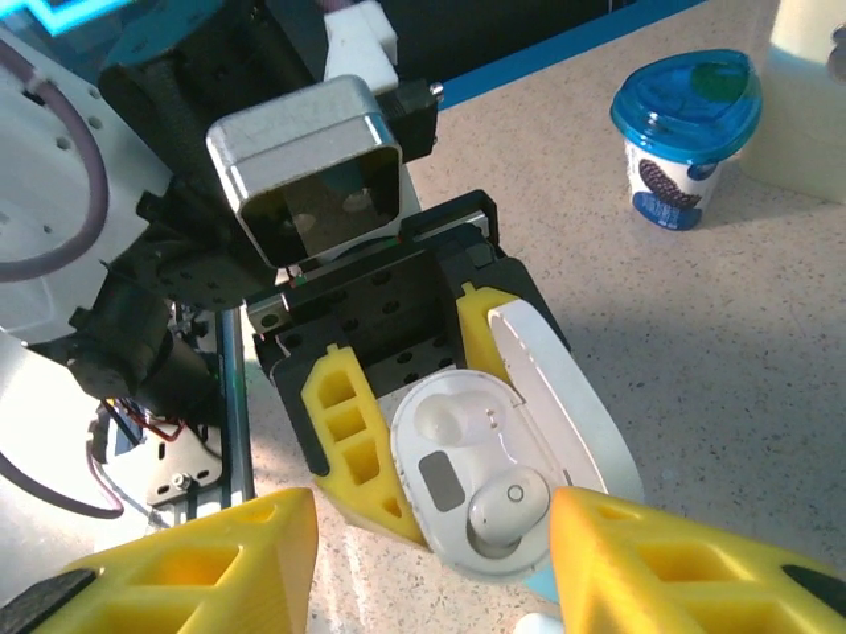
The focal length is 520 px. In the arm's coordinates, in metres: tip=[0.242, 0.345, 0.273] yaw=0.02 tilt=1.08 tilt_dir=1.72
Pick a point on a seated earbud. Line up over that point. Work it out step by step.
Seated earbud: pixel (509, 509)
Where the gripper would land: (474, 561)
Offset right in the picture ≈ 0.010 m
Offset up in the picture ≈ 0.011 m
Picture right, in the arm's axes = (cos(yaw), sin(yaw)) = (cos(0.02), sin(0.02)) = (1.000, 0.020)
Picture up, in the arm's axes = (-sin(yaw), cos(yaw)) = (-0.020, 1.000)
Move = offset right × picture right + offset up × picture up = 0.010 × (1.000, 0.020) + 0.011 × (-0.020, 1.000) = (0.010, 0.011) m
New position = tip + move = (0.242, 0.345) + (0.010, 0.011) = (0.252, 0.356) m
Distance to move = √(0.010² + 0.011²) = 0.015 m
Lined up already (within 0.02 m)? 0.015 < 0.02, so yes
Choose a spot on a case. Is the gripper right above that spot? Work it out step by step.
Case: pixel (450, 456)
Where the gripper would land: (474, 561)
Offset right in the picture ≈ -0.004 m
Offset up in the picture ≈ 0.026 m
Picture right, in the arm's axes = (cos(yaw), sin(yaw)) = (cos(0.02), sin(0.02)) = (1.000, 0.020)
Picture up, in the arm's axes = (-sin(yaw), cos(yaw)) = (-0.020, 1.000)
Move = offset right × picture right + offset up × picture up = -0.004 × (1.000, 0.020) + 0.026 × (-0.020, 1.000) = (-0.005, 0.026) m
New position = tip + move = (0.242, 0.345) + (-0.005, 0.026) = (0.237, 0.371) m
Distance to move = √((-0.005)² + 0.026²) = 0.026 m
Lined up (within 0.02 m)? 0.026 ≥ 0.02, so no
